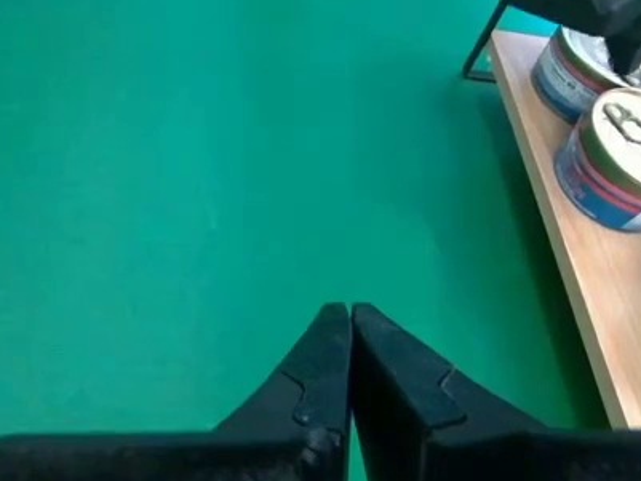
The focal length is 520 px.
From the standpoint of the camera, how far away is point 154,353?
0.27 metres

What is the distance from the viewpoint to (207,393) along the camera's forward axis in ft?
0.86

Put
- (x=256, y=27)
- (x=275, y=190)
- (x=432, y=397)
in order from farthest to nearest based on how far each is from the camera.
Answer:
(x=256, y=27), (x=275, y=190), (x=432, y=397)

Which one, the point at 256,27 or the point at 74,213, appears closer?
the point at 74,213

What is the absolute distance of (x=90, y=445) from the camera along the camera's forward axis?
3.5 centimetres

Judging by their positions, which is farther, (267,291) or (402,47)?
(402,47)

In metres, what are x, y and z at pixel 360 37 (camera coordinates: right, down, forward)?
(0.034, -0.174, 0.442)

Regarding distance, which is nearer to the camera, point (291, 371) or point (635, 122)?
point (291, 371)

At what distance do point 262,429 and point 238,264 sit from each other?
0.25 metres

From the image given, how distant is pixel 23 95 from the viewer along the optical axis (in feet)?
1.09

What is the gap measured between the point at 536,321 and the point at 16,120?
35.5 cm

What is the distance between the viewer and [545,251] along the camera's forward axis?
36.5 centimetres

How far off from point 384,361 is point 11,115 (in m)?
0.34

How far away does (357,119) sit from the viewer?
1.281 feet

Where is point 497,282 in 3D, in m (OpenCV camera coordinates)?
(0.115, 0.027, 0.342)

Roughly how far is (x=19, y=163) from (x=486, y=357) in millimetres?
305

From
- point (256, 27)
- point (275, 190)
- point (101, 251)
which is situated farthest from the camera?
point (256, 27)

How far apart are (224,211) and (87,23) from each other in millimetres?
194

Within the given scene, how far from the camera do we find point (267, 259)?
0.31 meters

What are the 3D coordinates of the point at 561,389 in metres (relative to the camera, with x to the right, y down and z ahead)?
(0.143, 0.088, 0.313)

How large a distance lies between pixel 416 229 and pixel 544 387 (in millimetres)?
123

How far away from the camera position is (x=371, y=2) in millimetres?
473

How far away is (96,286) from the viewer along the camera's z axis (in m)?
0.28
